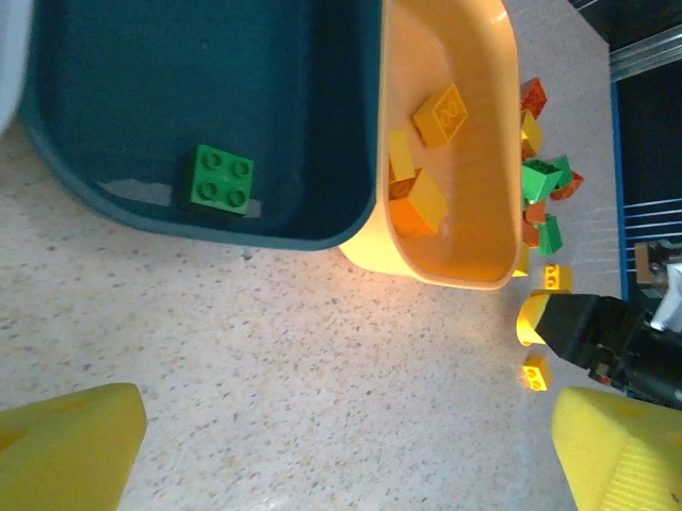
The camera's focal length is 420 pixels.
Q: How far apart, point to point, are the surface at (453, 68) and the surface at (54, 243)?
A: roughly 34.7 centimetres
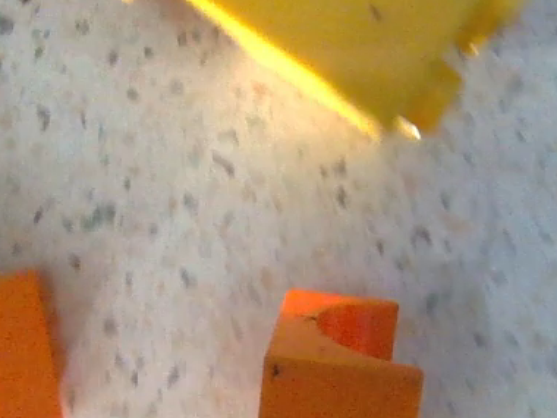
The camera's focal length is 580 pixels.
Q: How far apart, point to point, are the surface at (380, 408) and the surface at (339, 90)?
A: roughly 4.3 centimetres
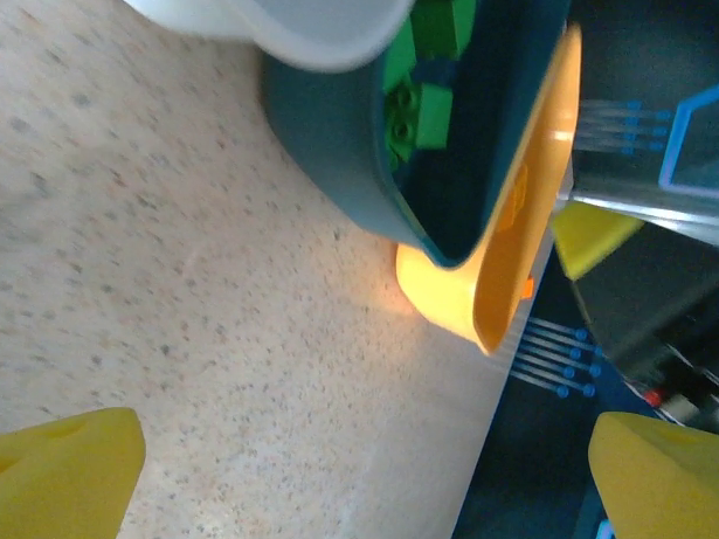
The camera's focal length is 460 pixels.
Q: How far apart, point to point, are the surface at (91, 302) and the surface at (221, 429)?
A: roughly 10.0 centimetres
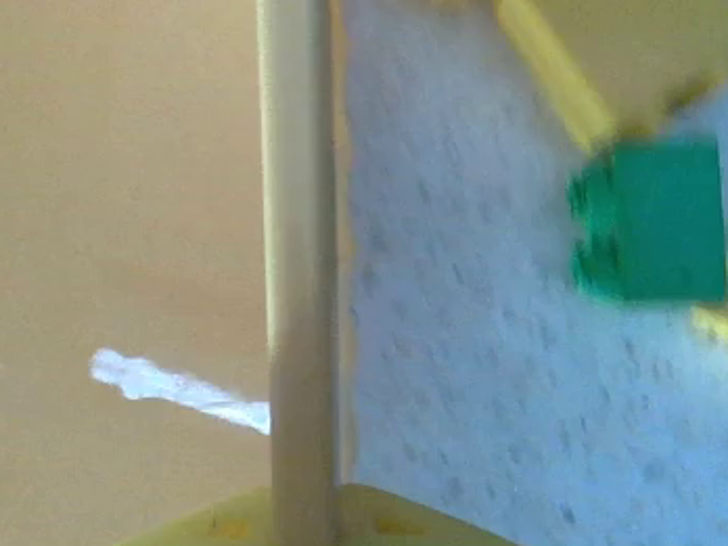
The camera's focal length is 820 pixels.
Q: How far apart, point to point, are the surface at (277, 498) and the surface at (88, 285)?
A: roughly 13.4 centimetres
